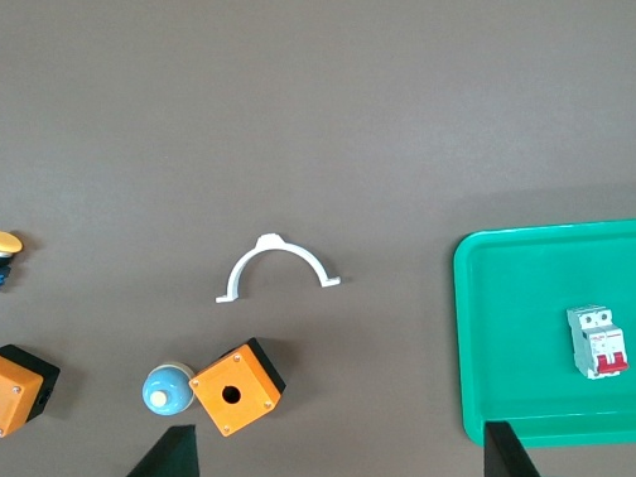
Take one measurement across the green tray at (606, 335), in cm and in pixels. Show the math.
Real span ≈ 26.3 cm
Opposite edges: (600, 223), (613, 442)
Apparent span = √((613 − 600)² + (442 − 223)²) = 219 px
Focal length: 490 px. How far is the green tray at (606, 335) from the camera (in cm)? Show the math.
Distance from the camera = focal length × real span ÷ apparent span = 490 × 26.3 ÷ 219 = 58.8 cm
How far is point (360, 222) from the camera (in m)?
0.586
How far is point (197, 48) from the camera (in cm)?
57.2
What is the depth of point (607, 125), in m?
0.559
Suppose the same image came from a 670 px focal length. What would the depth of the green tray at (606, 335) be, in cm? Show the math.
Distance from the camera = focal length × real span ÷ apparent span = 670 × 26.3 ÷ 219 = 80.5 cm
